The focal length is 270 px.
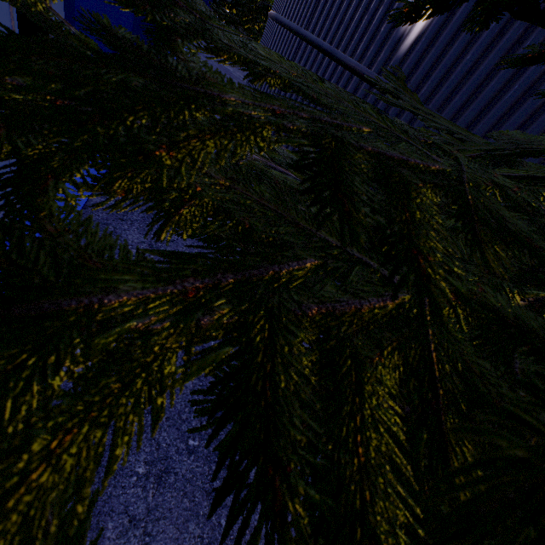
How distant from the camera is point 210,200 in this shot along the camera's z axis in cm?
66

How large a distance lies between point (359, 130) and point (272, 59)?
423 mm

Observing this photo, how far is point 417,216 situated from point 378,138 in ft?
1.12

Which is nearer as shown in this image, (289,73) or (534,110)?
(289,73)

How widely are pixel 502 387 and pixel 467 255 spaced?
0.58 metres

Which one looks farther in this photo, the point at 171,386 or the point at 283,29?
the point at 283,29

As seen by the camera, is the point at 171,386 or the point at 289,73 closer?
the point at 171,386

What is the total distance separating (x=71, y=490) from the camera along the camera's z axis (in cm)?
52

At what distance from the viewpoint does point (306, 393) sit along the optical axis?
462 mm

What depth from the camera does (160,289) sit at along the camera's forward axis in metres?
0.48

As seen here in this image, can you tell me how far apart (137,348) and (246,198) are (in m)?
0.45

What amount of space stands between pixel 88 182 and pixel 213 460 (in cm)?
255

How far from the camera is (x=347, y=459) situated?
1.39ft

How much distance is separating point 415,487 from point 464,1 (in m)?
1.73

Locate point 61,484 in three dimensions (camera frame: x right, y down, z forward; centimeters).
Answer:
(-24, 24, 31)

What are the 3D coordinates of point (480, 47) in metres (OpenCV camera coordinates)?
(2.01, -2.17, 2.63)

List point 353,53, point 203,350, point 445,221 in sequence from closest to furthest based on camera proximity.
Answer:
point 203,350
point 445,221
point 353,53

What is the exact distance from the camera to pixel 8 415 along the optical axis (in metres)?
0.32

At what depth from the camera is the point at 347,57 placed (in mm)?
3646

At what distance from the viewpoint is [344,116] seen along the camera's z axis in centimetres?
79

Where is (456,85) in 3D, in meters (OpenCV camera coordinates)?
(1.89, -1.92, 2.80)

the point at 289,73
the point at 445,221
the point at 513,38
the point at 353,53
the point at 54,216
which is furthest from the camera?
the point at 353,53

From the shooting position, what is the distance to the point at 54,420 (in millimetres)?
334
